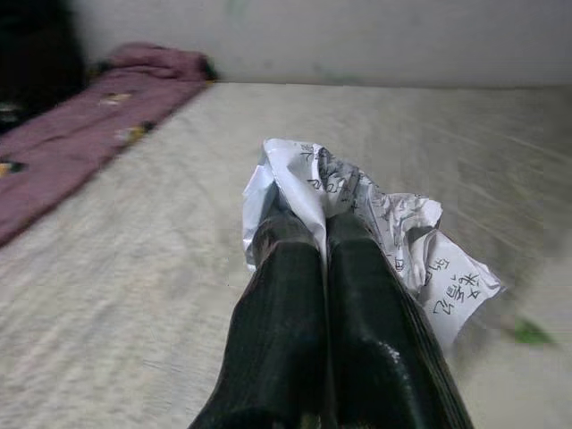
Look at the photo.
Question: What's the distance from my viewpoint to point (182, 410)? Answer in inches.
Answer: 16.7 in

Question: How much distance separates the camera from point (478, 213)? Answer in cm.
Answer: 68.1 cm

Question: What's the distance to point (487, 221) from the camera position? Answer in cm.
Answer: 66.1 cm

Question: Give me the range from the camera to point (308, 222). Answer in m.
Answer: 0.089 m

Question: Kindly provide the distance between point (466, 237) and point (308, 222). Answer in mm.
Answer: 622 mm

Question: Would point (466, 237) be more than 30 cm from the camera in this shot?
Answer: yes

